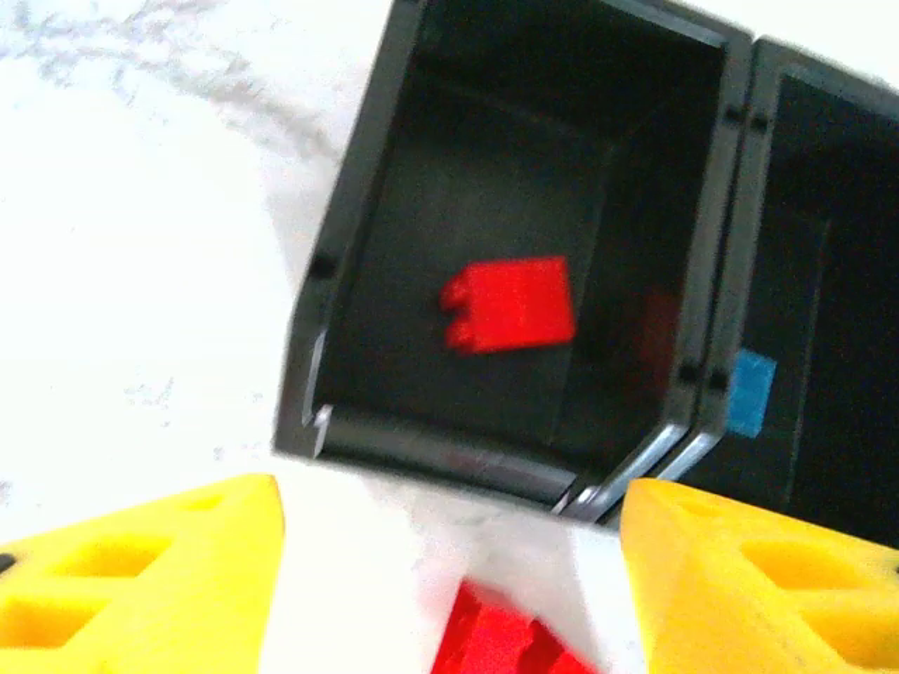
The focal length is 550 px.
> If the image were spun a whole turn in its own plane, would the red brick at (509, 301) lie to the right or left of the blue brick at (752, 392)? Format: JSON
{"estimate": "left"}
> If I poke the left side of the red brick at (509, 301), as seen in the image, does it move closer to the blue brick at (752, 392)? Format: JSON
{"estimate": "yes"}
